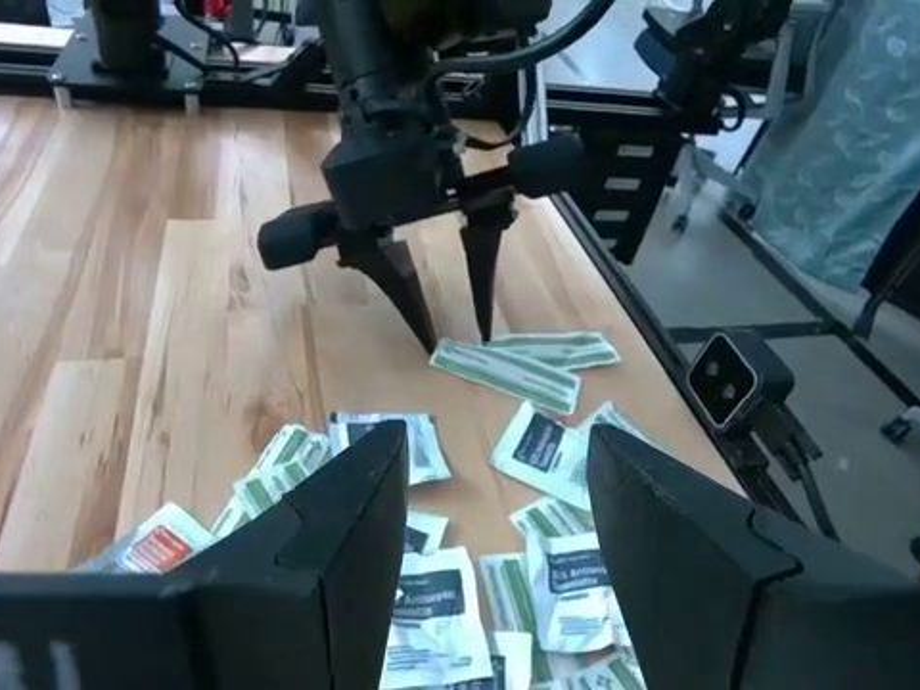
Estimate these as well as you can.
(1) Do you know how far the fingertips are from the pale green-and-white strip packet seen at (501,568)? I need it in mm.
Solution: 189mm.
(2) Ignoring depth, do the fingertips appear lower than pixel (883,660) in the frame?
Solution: No.
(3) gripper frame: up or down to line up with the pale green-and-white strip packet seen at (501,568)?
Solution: Down.
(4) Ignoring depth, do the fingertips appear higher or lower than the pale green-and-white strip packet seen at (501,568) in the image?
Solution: Higher.
